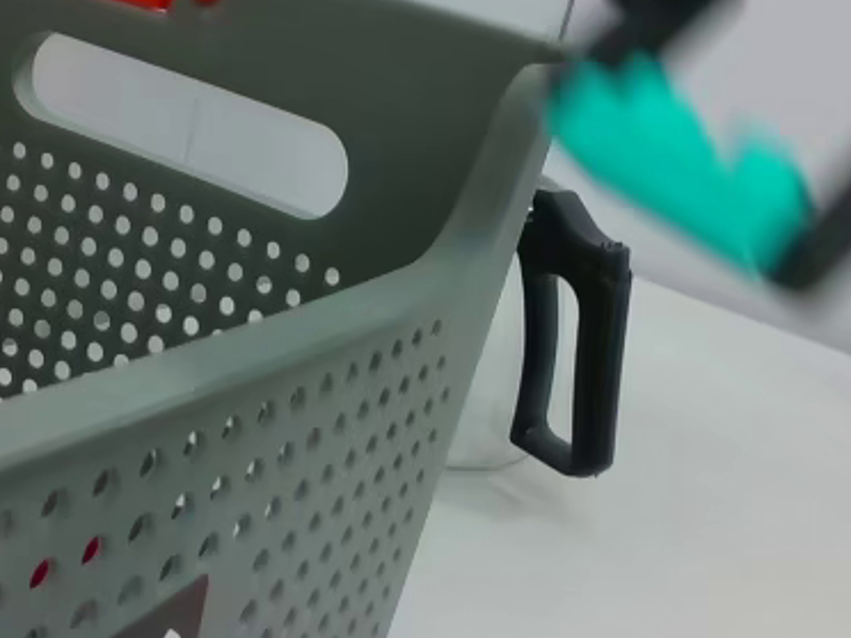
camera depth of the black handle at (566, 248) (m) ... 0.513
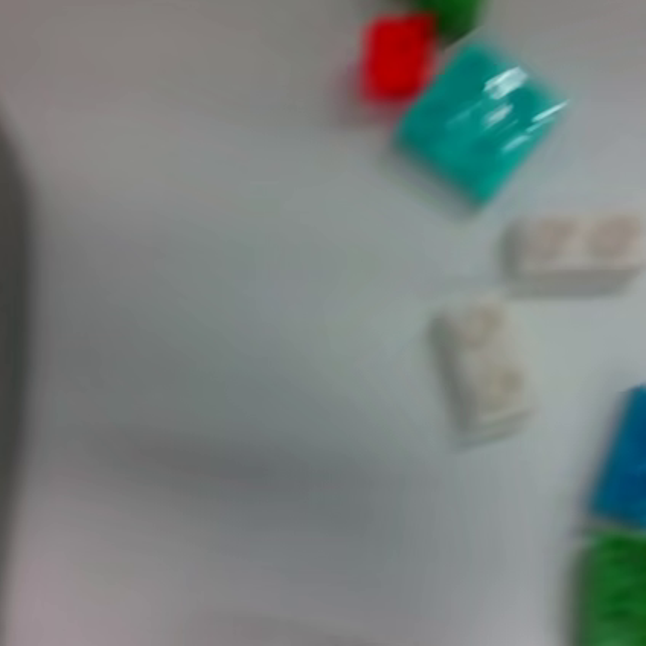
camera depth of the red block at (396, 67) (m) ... 0.242
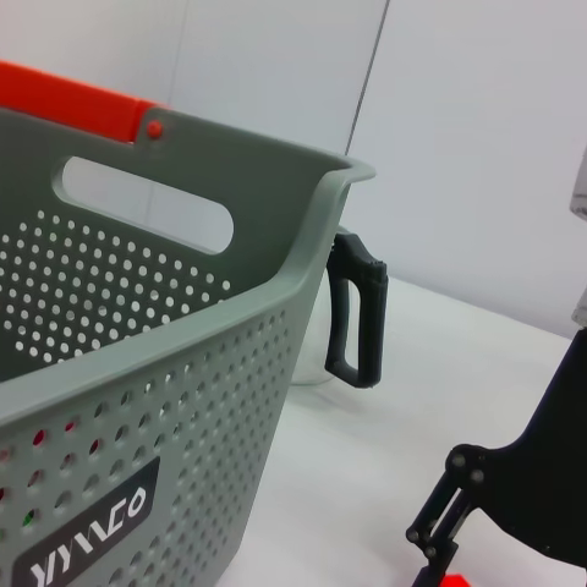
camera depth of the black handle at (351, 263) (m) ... 0.510
